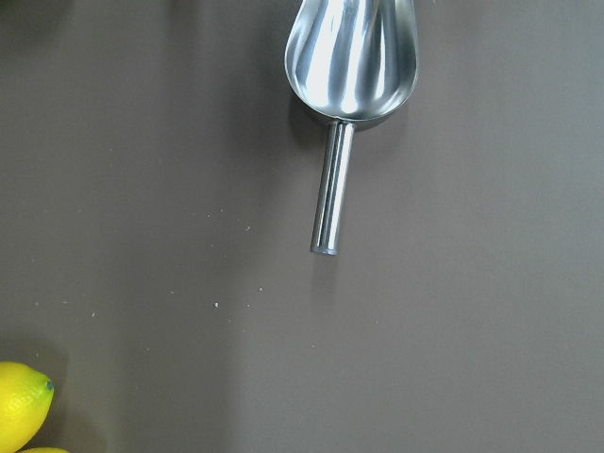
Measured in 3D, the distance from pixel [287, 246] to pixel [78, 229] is 168 millimetres.
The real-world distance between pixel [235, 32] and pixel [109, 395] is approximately 311 millimetres.
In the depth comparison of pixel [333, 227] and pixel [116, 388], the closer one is pixel [333, 227].
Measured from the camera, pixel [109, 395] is 346 millimetres away.
